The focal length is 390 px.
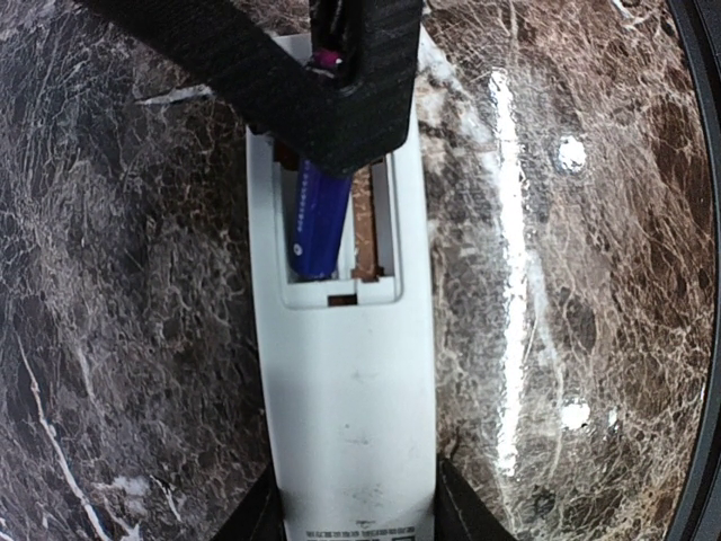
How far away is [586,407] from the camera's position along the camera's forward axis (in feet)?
0.297

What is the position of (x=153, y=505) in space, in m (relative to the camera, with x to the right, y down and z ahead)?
(-0.066, 0.079, 0.102)

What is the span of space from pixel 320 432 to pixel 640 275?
0.310 feet

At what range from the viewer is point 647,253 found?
8.8 centimetres

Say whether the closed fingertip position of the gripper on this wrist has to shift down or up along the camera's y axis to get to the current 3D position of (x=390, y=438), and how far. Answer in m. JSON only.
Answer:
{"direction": "up", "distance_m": 0.020}

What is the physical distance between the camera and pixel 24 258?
104 mm

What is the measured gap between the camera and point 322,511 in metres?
0.074

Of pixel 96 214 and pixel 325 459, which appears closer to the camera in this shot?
pixel 325 459

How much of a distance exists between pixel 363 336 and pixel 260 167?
0.130 feet

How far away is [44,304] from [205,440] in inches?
2.89

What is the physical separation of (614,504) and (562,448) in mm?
36

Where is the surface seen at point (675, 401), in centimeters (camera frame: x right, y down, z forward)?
(10.3, 4.1, 8.8)

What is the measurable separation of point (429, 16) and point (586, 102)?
0.165 ft

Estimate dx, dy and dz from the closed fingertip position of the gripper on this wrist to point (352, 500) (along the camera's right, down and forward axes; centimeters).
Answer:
(-0.2, -0.4, -1.8)

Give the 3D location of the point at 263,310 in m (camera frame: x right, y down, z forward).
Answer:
(-0.017, 0.008, 0.075)

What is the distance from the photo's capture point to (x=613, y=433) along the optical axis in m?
0.090

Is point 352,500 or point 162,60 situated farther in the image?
point 162,60

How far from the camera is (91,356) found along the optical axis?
0.102 metres

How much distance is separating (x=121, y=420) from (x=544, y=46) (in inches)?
6.73

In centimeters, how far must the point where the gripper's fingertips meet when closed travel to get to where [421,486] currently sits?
2.4

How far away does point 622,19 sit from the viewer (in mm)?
85

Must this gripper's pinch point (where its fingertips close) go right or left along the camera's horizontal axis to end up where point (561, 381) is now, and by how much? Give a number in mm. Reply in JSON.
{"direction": "right", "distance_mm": 54}

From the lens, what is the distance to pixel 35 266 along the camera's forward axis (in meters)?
0.104

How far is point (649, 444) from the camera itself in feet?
0.291
